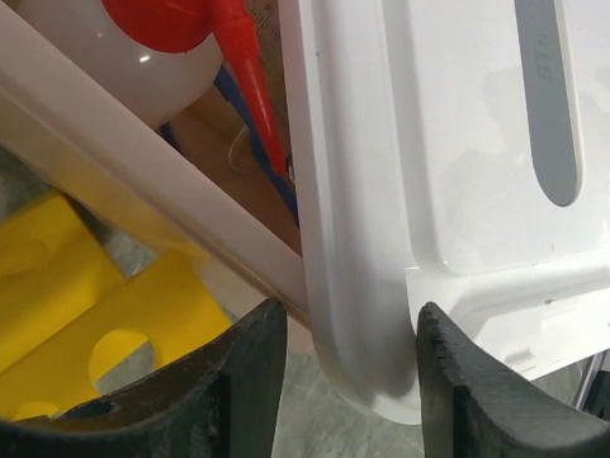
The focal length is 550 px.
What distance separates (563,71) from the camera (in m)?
0.205

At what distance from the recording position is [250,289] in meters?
0.154

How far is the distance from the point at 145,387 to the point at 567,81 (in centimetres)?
19.3

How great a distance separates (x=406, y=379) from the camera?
0.451ft

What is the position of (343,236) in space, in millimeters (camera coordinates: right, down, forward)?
(10, 2, 135)

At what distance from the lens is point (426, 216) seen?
15.7 cm

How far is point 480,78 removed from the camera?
0.576 feet

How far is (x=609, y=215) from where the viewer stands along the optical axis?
0.701 feet

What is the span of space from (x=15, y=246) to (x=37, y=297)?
22 millimetres

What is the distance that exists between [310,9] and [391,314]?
3.21 inches

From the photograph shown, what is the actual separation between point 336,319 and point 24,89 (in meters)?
0.082

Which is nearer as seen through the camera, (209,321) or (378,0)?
(378,0)

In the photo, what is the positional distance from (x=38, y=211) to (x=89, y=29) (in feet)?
0.316

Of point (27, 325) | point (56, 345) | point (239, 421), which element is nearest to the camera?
point (239, 421)

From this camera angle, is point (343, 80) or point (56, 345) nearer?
point (343, 80)

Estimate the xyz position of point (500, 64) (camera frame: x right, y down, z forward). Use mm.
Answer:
(67, -57, 182)

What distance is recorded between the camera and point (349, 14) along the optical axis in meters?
0.146

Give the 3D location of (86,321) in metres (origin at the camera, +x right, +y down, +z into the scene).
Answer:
(-0.064, 0.027, 0.169)

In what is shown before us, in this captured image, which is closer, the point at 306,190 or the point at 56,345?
the point at 306,190

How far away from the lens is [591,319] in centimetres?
19.4

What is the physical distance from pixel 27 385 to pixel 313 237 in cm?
9.2

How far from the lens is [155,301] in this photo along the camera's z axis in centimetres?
18.0

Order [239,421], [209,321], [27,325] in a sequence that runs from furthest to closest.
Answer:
1. [27,325]
2. [209,321]
3. [239,421]
